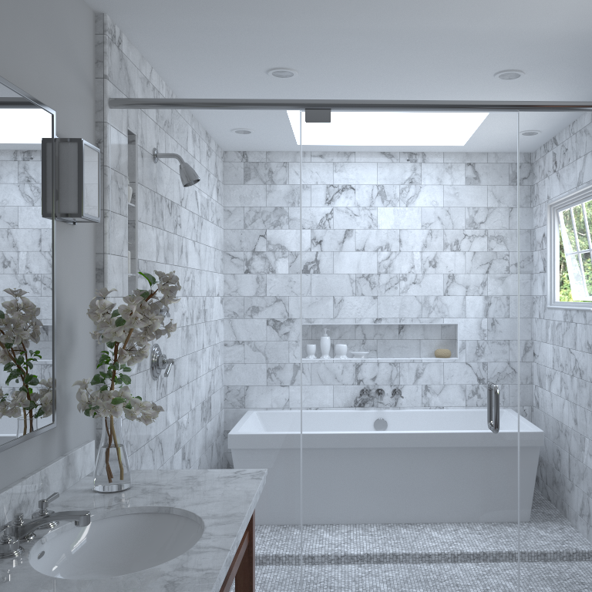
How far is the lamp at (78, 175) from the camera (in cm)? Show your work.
Edges: (78, 138), (78, 221)
Physical size ≈ 27.1 cm
Size in the image = 221 − 138 = 83 px
Focal length ≈ 680 px
Distance from the camera = focal length × physical size / size in the image = 680 × 27.1 / 83 = 222.0 cm
